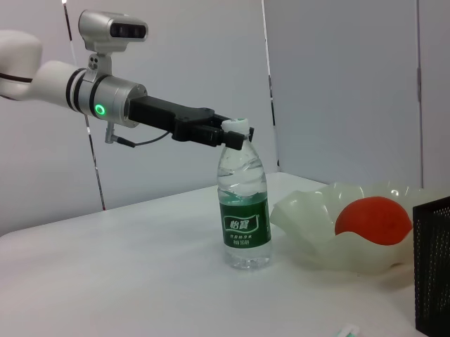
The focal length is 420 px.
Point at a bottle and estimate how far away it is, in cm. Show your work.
Pixel: (241, 175)
Endpoints: (236, 119), (249, 268)
Span in pixels = sqrt((249 - 236)^2 + (268 - 119)^2) = 150 px
Physical span: about 18.1 cm
Depth = focal length * physical span / span in pixels = 420 * 18.1 / 150 = 50.7 cm
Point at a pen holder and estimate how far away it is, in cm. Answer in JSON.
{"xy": [432, 215], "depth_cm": 32.7}
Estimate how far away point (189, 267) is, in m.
0.549
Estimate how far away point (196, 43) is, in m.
0.896
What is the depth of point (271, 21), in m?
0.910
